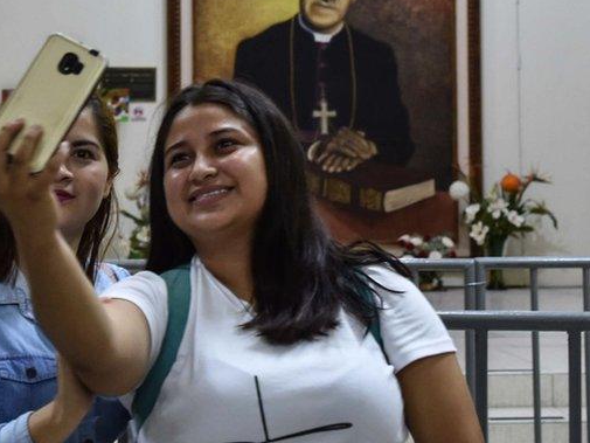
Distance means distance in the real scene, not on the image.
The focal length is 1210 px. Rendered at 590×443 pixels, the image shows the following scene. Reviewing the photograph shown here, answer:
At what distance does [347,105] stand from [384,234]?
3.68ft

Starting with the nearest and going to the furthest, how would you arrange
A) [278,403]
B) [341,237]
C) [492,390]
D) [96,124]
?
1. [278,403]
2. [96,124]
3. [492,390]
4. [341,237]

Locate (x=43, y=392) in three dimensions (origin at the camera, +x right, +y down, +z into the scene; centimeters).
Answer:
(-36, 25, 177)

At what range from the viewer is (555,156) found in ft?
33.5

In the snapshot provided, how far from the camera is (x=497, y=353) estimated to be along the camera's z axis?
21.9 ft

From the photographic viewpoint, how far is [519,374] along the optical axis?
231 inches

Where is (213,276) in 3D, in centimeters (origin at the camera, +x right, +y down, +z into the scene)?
(-12, 8, 174)

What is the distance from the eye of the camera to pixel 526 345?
22.8 feet

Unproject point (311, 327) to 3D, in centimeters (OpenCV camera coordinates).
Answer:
(2, 14, 164)

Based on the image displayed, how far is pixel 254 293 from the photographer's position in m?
1.72

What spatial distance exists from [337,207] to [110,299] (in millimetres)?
8588

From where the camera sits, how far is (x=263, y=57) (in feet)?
33.3

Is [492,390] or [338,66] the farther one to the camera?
[338,66]

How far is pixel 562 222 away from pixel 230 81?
869 centimetres

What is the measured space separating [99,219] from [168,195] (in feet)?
0.91

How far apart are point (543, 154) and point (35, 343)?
8.81 metres

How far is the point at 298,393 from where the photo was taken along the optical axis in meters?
1.59

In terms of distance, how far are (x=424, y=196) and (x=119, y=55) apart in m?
2.81

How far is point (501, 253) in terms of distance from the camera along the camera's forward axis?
32.6 feet

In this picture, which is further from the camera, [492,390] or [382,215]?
[382,215]

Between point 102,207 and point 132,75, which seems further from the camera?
point 132,75

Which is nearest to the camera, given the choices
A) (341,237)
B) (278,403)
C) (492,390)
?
(278,403)

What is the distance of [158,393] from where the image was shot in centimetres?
163
